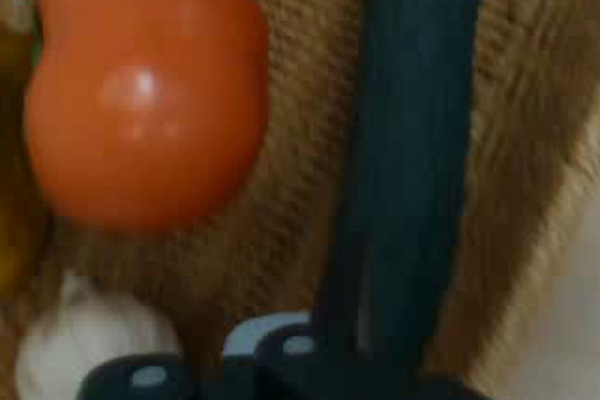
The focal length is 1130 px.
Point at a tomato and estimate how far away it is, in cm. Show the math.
Location: (147, 89)
Edge pixels: (32, 81), (267, 81)
Size in the image = 267 - 32 = 235 px
Physical size ≈ 6.4 cm
Depth = focal length · physical size / size in the image = 1130 · 6.4 / 235 = 30.8 cm
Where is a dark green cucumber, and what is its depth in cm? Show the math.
Location: (392, 252)
Edge pixels: (366, 9), (474, 24)
Size in the image = √((474 - 366)² + (24 - 9)²) = 109 px
Physical size ≈ 3.5 cm
Depth = focal length · physical size / size in the image = 1130 · 3.5 / 109 = 36.3 cm
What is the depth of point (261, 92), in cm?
33.2
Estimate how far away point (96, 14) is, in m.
0.314
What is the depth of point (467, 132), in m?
0.365
